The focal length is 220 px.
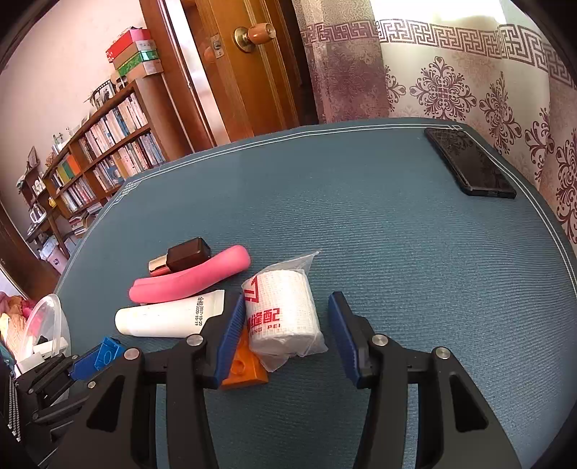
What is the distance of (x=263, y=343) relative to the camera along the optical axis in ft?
0.312

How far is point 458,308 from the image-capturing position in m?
0.096

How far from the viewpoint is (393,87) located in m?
0.289

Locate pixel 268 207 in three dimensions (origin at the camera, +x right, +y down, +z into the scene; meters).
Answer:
(-0.015, -0.031, 0.205)

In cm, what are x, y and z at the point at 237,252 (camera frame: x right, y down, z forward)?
(-3.3, 0.8, 15.1)

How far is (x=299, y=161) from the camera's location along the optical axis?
10.08 inches

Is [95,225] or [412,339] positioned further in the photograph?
[95,225]

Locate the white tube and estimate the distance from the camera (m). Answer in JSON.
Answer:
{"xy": [170, 316], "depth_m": 0.129}

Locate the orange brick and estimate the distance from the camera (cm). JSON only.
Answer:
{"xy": [245, 372], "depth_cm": 9.5}

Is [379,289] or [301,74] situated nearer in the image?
[379,289]

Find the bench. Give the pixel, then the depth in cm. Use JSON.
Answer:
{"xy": [397, 235], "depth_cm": 14.6}

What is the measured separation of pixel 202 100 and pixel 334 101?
0.954 metres

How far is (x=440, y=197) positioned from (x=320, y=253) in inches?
4.83

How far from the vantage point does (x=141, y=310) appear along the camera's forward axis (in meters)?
0.131

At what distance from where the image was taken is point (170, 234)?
0.222m

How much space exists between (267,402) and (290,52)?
2.520 feet

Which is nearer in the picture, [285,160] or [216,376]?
[216,376]

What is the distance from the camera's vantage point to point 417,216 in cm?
15.2

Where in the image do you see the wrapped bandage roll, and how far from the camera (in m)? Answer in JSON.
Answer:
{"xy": [285, 312], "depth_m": 0.098}

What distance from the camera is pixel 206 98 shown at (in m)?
1.046

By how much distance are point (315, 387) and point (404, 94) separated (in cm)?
43.2
